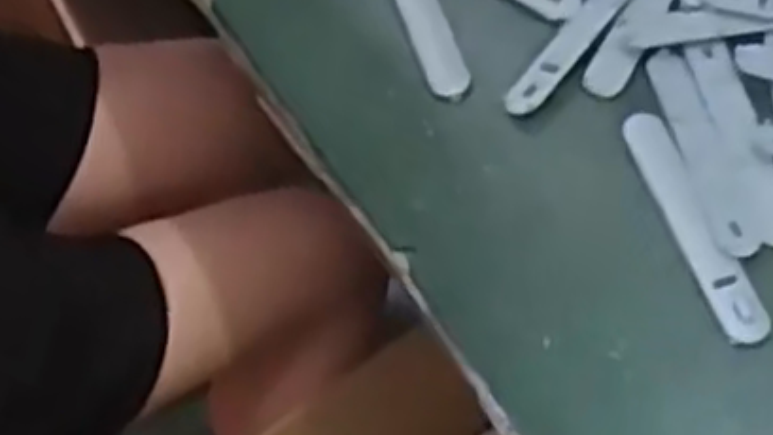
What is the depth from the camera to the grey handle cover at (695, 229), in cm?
40.9
